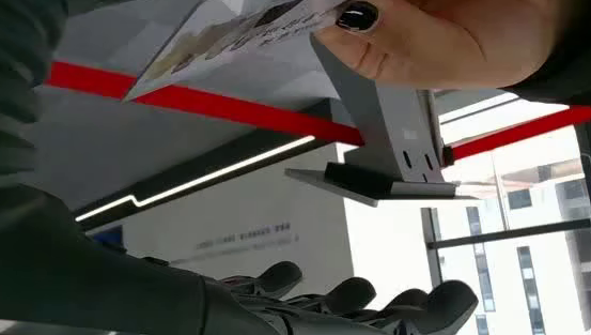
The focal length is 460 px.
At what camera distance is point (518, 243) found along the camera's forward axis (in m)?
3.624

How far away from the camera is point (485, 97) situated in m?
3.782

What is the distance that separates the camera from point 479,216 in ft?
12.740

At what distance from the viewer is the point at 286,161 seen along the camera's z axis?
3905mm

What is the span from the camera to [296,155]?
151.75 inches
